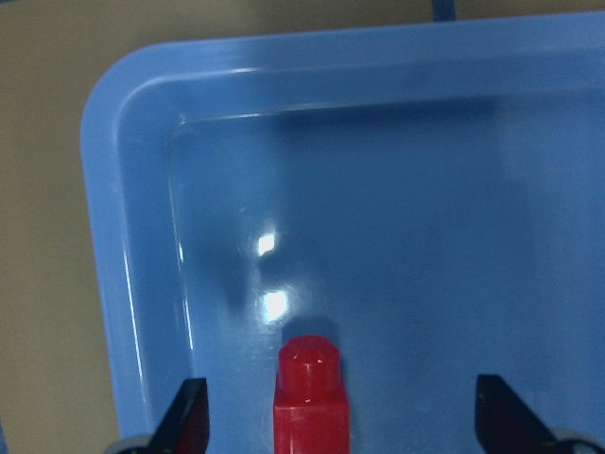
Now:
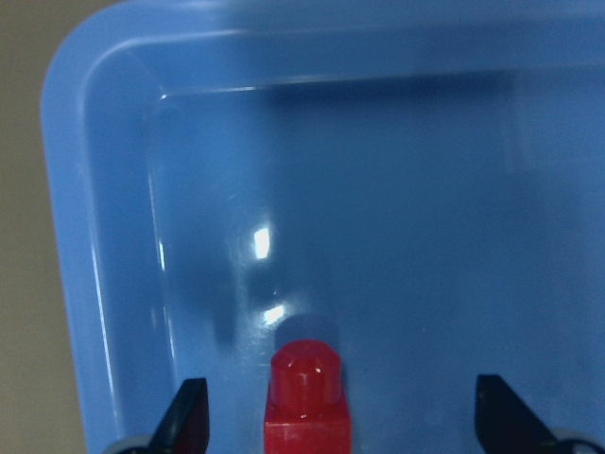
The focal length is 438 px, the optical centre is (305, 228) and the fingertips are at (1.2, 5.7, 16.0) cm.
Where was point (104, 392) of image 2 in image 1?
[134, 380]
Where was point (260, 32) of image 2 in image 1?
[270, 70]
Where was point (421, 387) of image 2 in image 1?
[412, 377]
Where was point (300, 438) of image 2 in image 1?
[305, 419]
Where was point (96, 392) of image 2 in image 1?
[128, 380]
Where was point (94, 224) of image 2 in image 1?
[125, 233]
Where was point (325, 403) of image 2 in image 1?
[326, 389]
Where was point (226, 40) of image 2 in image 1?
[240, 76]
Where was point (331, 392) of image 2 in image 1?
[331, 380]
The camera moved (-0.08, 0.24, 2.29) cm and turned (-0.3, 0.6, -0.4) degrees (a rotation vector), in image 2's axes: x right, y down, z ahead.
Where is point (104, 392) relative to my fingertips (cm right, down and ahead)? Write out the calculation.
In image 1: (134, 380)
Lens distortion: small
With the camera's turn undone = (134, 380) rotated by (0.3, -0.6, 0.4) degrees = (128, 377)
Disparity in x = 128 − 104 = 24 px
Pixels from centre = 128 − 305 = -177 px
Depth = (focal length × move right − pixels from centre × move ahead) / disparity = (438 × (-0.08) − (-177) × 2.29) / 24 = (-35.04 − (-405.33)) / 24 = 370.29 / 24 = 15.4 cm
Right of the camera = (x − centre x) × depth / focal length = (104 − 305) × 15.4 / 438 = -7.1 cm
Down from the camera = (y − centre y) × depth / focal length = (392 − 228) × 15.4 / 438 = 5.8 cm
From the fingertips = (right, down, depth) − fingertips = (-7.1, 5.8, 15.4) − (1.2, 5.7, 16.0) = (-8.3, 0.1, -0.6) cm
Between the fingers? no
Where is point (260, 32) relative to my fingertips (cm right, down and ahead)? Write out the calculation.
In image 1: (270, 70)
Lens distortion: small
With the camera's turn undone = (270, 70) rotated by (0.3, -0.6, 0.4) degrees = (266, 67)
Disparity in y = 67 − 32 = 35 px
Pixels from centre = 67 − 228 = -161 px
Depth = (focal length × move down − pixels from centre × move ahead) / disparity = (438 × 0.24 − (-161) × 2.29) / 35 = (105.12 − (-368.69)) / 35 = 473.81 / 35 = 13.5 cm
Right of the camera = (x − centre x) × depth / focal length = (260 − 305) × 13.5 / 438 = -1.4 cm
Down from the camera = (y − centre y) × depth / focal length = (32 − 228) × 13.5 / 438 = -6.0 cm
From the fingertips = (right, down, depth) − fingertips = (-1.4, -6.0, 13.5) − (1.2, 5.7, 16.0) = (-2.6, -11.7, -2.5) cm
Between the fingers? no
